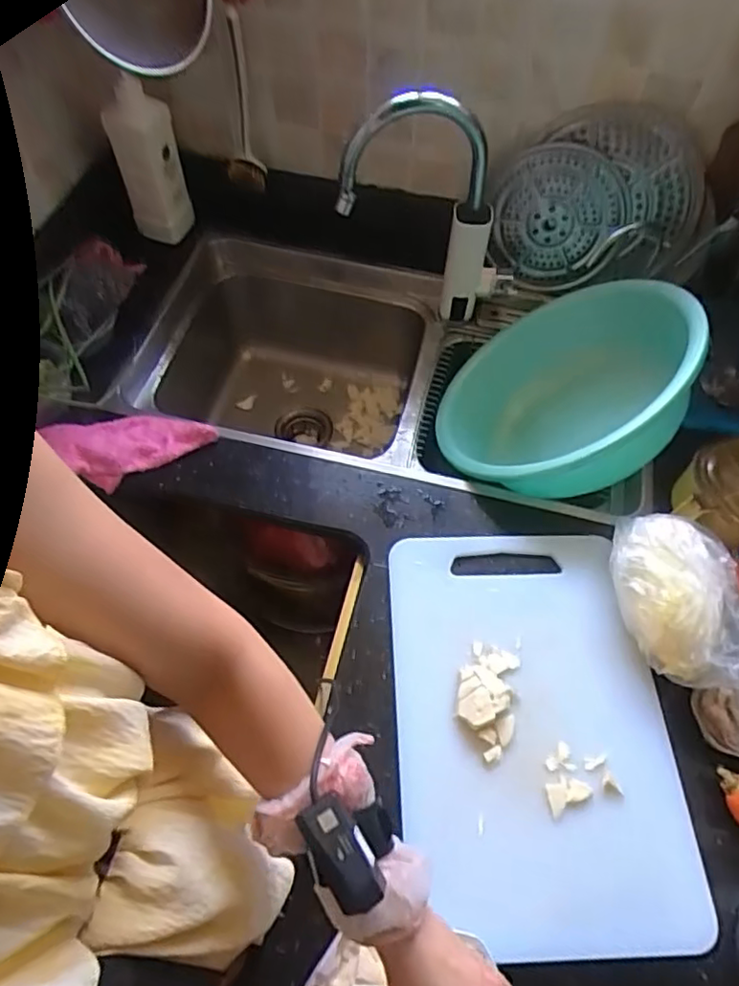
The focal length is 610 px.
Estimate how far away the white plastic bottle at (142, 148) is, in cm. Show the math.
Edges: (121, 73), (178, 243)
Real size ≈ 29.3 cm
Apparent size = √((178 - 121)² + (243 - 73)²) = 179 px
Distance = focal length × real size / apparent size = 610 × 29.3 / 179 = 99.8 cm
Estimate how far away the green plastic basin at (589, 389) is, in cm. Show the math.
Edges: (455, 469), (701, 305)
Real size ≈ 43.1 cm
Apparent size = √((701 - 455)² + (469 - 305)²) = 296 px
Distance = focal length × real size / apparent size = 610 × 43.1 / 296 = 88.8 cm
